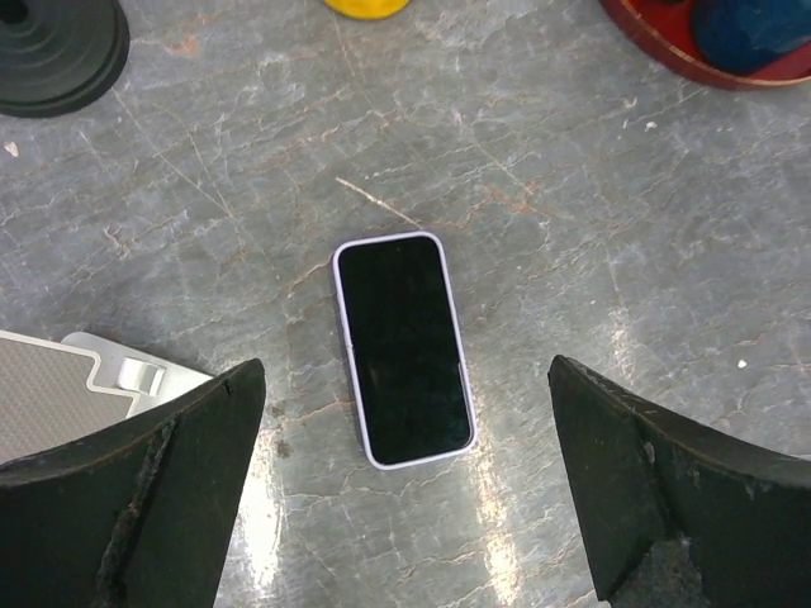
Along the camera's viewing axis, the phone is 0.33 m out.
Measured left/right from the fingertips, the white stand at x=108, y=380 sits 0.15 m left.
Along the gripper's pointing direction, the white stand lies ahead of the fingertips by 0.05 m.
